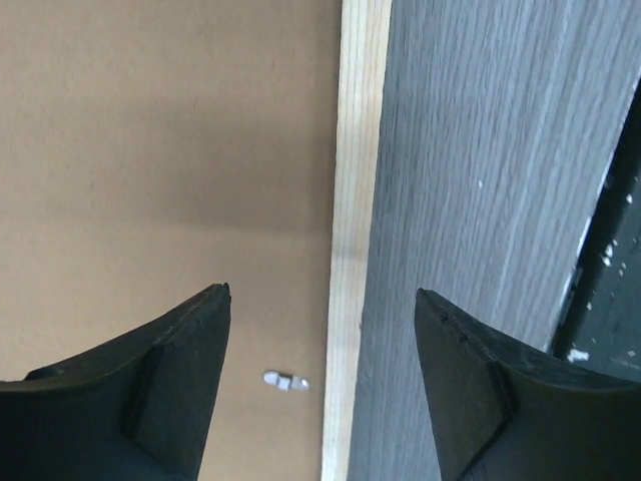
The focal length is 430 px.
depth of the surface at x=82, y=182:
17.7 cm
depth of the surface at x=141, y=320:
20.9 cm
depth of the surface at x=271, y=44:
14.6 cm
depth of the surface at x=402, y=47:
15.1 cm
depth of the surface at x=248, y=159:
16.6 cm
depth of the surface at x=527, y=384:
6.5 cm
